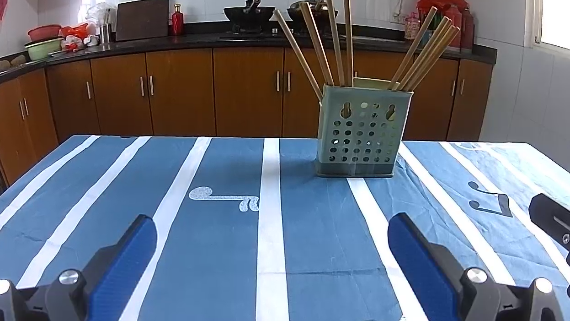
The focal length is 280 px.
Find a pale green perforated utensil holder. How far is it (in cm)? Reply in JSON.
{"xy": [361, 119], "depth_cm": 38.5}
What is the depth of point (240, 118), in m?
1.56
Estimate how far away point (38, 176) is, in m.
0.36
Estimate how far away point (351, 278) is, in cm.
24.4
